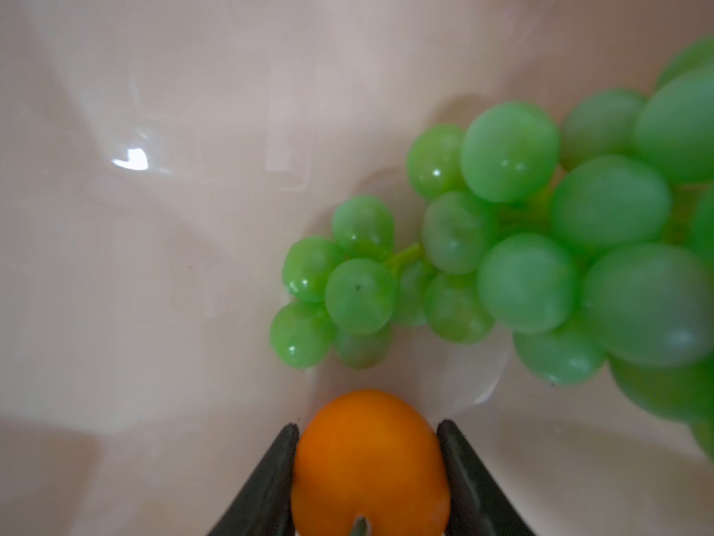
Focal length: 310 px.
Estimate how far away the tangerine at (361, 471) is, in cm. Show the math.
Actual size ≈ 3.8 cm
Opposite edges: (293, 471), (445, 471)
Size in pixels = 445 - 293 = 152 px
Depth = focal length * actual size / size in pixels = 310 * 3.8 / 152 = 7.8 cm
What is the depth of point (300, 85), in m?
0.080
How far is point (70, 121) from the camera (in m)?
0.069
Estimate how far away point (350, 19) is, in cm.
7.5
